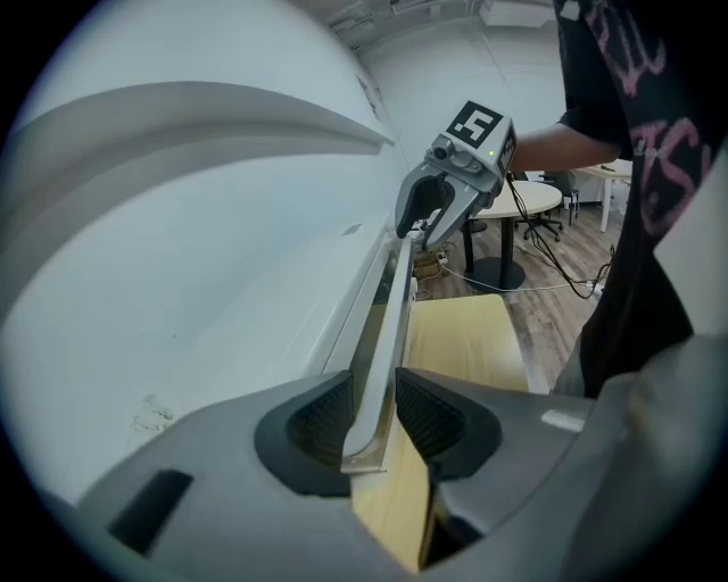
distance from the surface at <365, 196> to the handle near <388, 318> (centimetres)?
126.7 centimetres

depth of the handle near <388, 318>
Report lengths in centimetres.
15.2 centimetres

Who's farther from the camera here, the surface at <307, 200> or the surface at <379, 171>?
the surface at <379, 171>

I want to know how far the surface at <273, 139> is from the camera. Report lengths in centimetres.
49.4 centimetres

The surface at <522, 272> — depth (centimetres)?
126.2 centimetres

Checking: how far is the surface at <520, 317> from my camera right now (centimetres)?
99.0 centimetres

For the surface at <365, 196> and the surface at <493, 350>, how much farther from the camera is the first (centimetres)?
89.7 centimetres

